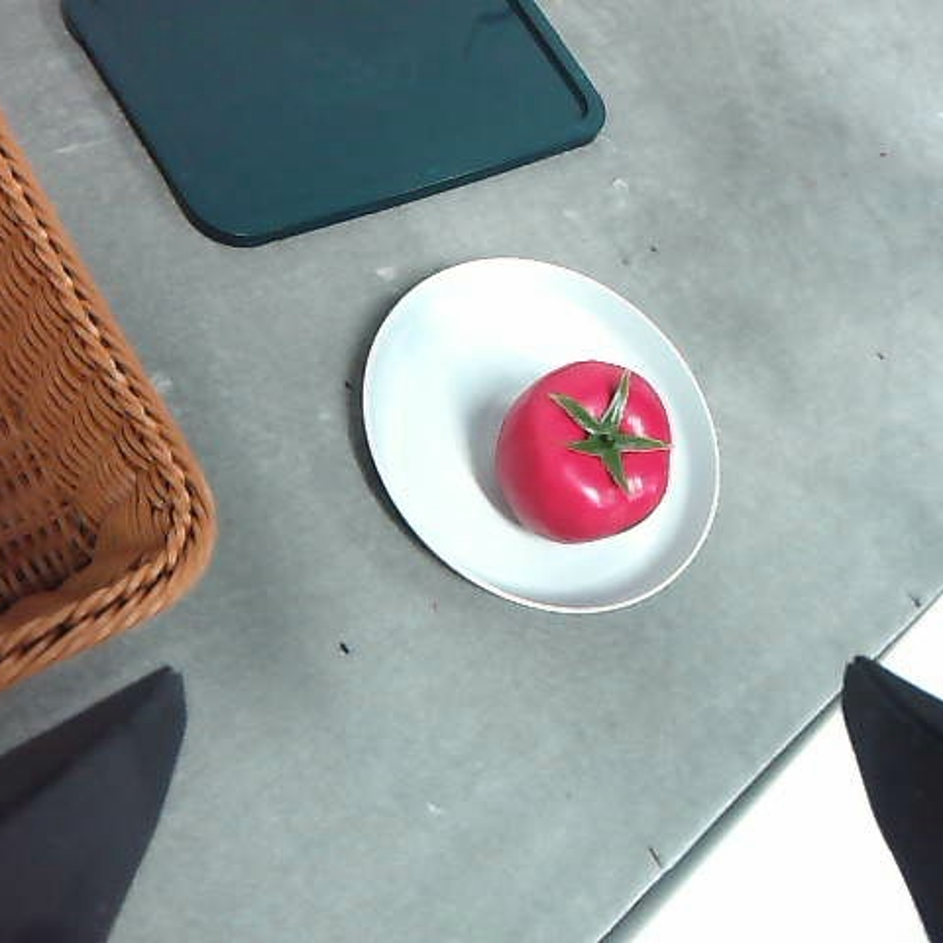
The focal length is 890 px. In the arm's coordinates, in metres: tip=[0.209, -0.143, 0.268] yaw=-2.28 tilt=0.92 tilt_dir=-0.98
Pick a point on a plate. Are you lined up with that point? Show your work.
Plate: at (435, 393)
Going straight down, the gripper lands at: (298, 873)
Error right in the picture ≈ 0.039 m
Error up in the picture ≈ 0.210 m
Picture right, in the arm's axes = (cos(yaw), sin(yaw)) = (cos(-2.28), sin(-2.28)) = (-0.651, -0.759)
Picture up, in the arm's axes = (-sin(yaw), cos(yaw)) = (0.759, -0.651)
Move = error right × picture right + error up × picture up = 0.039 × (-0.651, -0.759) + 0.210 × (0.759, -0.651) = (0.134, -0.166) m
Target = tip + move = (0.209, -0.143) + (0.134, -0.166) = (0.343, -0.309) m
Distance to move = √(0.134² + (-0.166)²) = 0.213 m
Lined up (within 0.02 m)? 0.213 ≥ 0.02, so no
